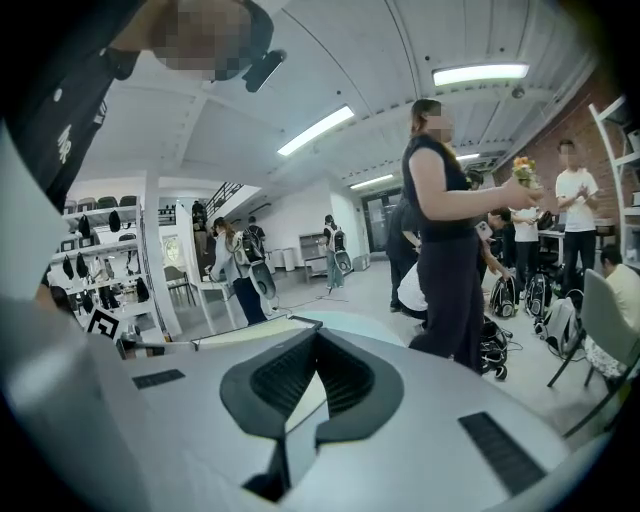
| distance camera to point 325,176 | 13 ft |
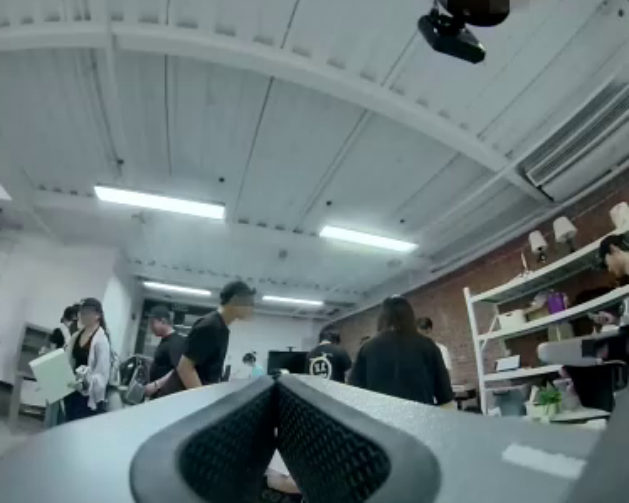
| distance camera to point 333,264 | 14 ft |
